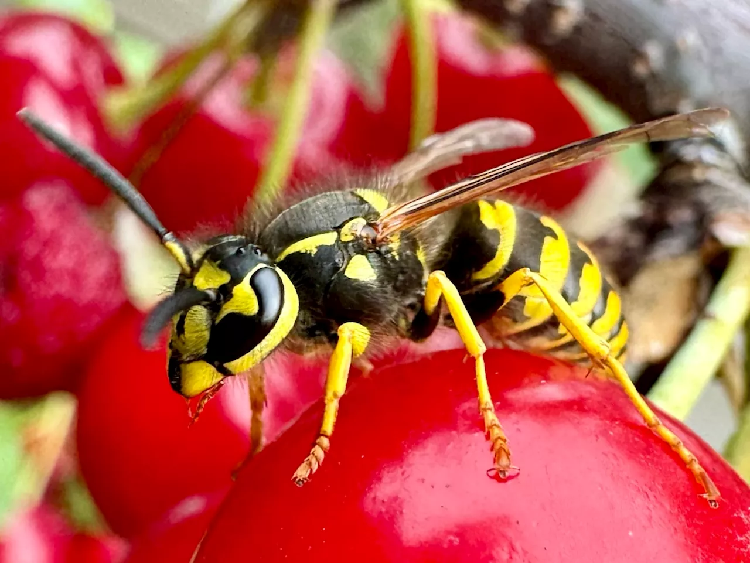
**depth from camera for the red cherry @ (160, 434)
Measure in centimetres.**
Depth: 5.1 centimetres.

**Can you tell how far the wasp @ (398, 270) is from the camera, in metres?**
The wasp @ (398, 270) sits about 0.047 metres away.

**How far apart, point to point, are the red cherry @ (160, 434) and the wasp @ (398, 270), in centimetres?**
1.0 centimetres or so.

